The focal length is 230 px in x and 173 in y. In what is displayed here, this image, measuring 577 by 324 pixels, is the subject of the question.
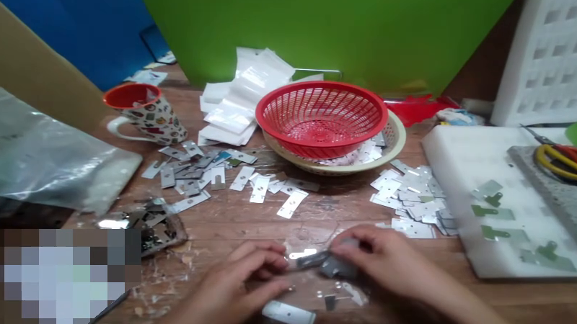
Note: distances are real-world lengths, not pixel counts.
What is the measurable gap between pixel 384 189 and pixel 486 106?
1.378 ft

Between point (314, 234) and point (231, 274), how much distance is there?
6.08 inches

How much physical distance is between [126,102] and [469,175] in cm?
57.0

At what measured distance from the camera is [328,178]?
404 mm

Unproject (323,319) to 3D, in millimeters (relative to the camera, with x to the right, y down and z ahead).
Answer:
(43, 261, 253)

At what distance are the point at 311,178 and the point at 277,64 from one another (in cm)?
31.8

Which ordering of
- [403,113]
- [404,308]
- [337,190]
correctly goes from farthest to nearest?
[403,113] → [337,190] → [404,308]

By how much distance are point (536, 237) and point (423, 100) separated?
0.445 meters

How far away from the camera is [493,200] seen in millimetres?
292

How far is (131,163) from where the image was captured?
1.385 feet

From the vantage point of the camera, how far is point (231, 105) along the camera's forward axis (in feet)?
1.587

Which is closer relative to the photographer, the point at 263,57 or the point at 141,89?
the point at 141,89

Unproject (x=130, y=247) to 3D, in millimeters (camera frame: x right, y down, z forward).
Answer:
(-204, 151, 311)

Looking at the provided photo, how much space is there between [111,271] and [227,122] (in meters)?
0.357

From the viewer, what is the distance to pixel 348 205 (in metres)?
0.365

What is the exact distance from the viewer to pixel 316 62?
51.2 cm

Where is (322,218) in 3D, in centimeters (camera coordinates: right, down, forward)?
(5.5, 12.1, 35.0)

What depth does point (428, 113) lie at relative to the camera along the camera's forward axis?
1.743 feet

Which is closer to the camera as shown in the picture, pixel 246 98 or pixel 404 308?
pixel 404 308

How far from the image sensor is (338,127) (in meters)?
0.409

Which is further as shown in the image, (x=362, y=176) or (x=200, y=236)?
(x=362, y=176)

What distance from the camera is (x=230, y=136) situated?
18.16 inches

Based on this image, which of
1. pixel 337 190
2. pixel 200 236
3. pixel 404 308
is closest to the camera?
pixel 404 308
